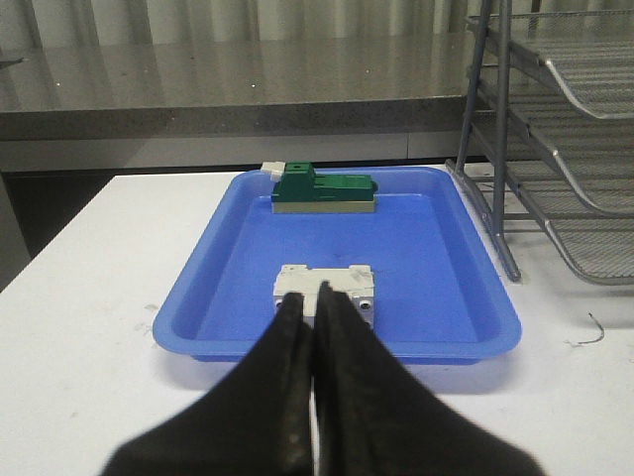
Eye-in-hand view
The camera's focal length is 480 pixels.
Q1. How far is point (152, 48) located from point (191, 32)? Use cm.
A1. It's about 11.9 cm.

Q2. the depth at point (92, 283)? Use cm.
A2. Around 45.8 cm.

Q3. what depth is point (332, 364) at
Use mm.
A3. Maybe 88 mm.

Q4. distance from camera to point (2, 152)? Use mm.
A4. 695 mm from the camera.

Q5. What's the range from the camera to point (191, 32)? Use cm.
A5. Looks like 123.6 cm.

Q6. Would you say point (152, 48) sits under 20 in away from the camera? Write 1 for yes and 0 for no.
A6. 0

